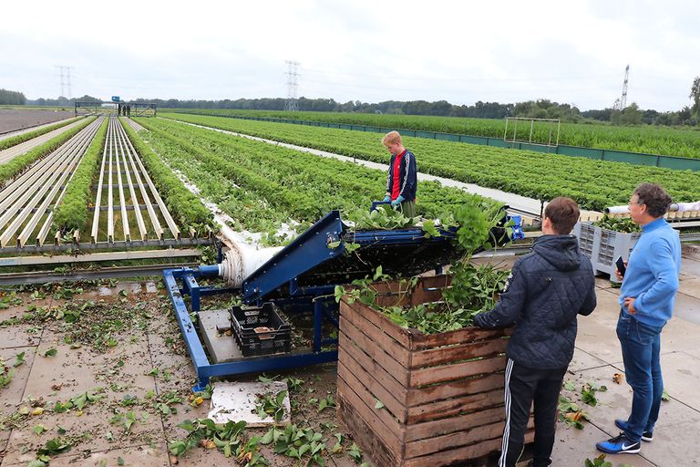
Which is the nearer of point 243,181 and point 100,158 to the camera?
point 243,181

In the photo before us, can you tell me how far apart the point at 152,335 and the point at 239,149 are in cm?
2048

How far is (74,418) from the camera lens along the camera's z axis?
465cm

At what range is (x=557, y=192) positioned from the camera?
47.9 feet

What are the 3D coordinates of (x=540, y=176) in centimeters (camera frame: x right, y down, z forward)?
(613, -183, 1814)

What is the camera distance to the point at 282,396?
190 inches

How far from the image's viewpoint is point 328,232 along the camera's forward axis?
4.23m

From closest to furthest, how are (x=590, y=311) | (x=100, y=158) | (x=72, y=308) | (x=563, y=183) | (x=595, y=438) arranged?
(x=590, y=311) < (x=595, y=438) < (x=72, y=308) < (x=563, y=183) < (x=100, y=158)

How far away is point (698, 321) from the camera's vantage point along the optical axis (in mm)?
7363

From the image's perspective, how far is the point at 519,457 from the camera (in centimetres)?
388

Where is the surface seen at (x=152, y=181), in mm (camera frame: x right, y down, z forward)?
(-5564, -1452, 15945)

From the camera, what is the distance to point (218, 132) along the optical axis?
40.2 m

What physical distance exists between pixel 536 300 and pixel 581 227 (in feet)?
21.4

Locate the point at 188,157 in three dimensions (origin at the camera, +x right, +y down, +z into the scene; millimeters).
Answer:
(-6272, -2950, 21922)

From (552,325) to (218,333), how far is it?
12.3 ft

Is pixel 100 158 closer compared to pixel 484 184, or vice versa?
pixel 484 184

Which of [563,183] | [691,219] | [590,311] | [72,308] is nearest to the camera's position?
[590,311]

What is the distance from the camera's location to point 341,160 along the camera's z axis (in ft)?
70.8

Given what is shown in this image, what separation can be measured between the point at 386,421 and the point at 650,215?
92.8 inches

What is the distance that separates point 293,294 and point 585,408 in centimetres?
284

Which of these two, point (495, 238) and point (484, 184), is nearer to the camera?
point (495, 238)

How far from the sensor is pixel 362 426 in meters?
4.27

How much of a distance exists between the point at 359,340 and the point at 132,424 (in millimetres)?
2010
